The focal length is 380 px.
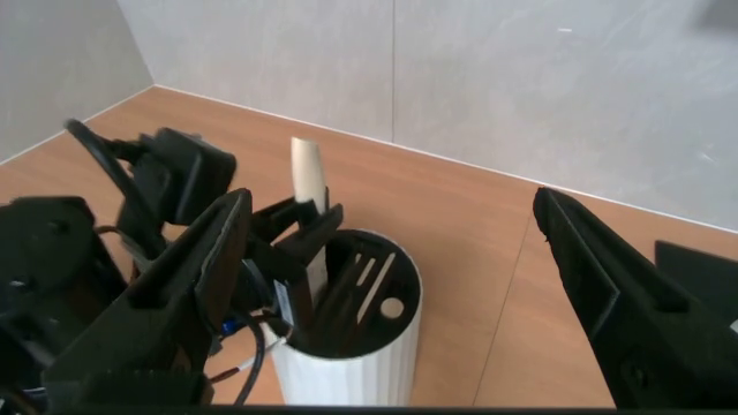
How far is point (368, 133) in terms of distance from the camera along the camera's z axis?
86.5 centimetres

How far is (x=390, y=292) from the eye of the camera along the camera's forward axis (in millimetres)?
345

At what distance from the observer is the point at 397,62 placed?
715 millimetres

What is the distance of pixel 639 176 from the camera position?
2.073 ft

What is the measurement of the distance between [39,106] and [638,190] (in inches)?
51.54

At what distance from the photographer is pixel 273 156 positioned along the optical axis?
895mm

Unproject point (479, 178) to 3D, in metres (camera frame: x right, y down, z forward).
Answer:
(0.233, -0.060, 0.770)

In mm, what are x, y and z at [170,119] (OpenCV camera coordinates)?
(-540, -244, 1040)

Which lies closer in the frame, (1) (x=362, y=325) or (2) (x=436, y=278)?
(1) (x=362, y=325)

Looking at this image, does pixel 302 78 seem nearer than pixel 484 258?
No

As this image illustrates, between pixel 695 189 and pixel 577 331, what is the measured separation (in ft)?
1.07

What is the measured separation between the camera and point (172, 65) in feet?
3.44

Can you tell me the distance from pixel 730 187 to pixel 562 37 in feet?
1.16

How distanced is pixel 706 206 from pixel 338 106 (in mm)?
709

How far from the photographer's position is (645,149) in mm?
601

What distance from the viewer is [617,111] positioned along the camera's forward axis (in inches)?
23.06
